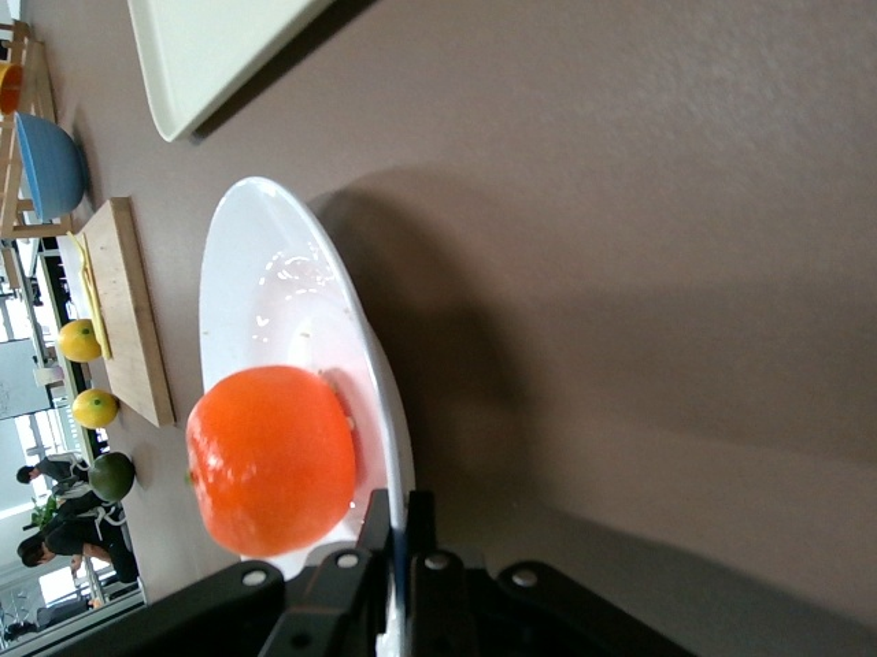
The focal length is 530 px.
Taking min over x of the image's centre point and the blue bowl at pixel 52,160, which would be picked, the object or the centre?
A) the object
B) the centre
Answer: A) the object
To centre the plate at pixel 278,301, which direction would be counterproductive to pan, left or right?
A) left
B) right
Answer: B) right
